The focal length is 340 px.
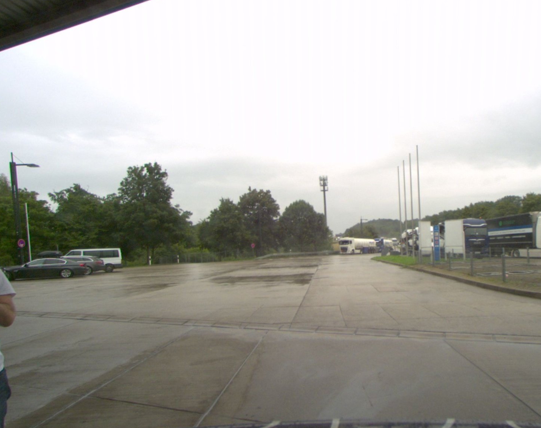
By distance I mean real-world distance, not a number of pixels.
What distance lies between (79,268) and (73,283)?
4339 mm

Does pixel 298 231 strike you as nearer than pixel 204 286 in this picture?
No

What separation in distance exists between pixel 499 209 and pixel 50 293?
68.8 metres

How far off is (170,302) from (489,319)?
9.43 meters

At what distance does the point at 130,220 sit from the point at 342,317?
4133cm

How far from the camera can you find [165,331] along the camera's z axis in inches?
295

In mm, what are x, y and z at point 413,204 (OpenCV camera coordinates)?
(13216, -968, 29771)

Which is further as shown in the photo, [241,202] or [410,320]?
[241,202]

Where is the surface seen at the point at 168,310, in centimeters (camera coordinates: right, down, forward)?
(-275, 271, 996)

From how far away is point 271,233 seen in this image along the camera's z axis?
60.1 m

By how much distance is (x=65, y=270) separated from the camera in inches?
996

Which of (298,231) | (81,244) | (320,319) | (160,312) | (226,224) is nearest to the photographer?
(320,319)

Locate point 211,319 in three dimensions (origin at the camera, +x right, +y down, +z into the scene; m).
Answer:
(-1.35, 2.51, 8.30)

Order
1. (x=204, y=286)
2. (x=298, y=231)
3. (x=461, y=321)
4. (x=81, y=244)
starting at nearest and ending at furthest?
(x=461, y=321), (x=204, y=286), (x=81, y=244), (x=298, y=231)

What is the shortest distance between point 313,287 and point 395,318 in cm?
666

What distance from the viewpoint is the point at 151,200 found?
4631cm

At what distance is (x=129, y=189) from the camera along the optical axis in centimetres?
4794

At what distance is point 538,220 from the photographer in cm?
2499

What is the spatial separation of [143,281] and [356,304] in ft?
49.4

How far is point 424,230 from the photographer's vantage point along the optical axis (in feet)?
73.5

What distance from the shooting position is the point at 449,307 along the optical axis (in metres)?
7.87

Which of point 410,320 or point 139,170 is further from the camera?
point 139,170

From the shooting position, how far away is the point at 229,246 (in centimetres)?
5767
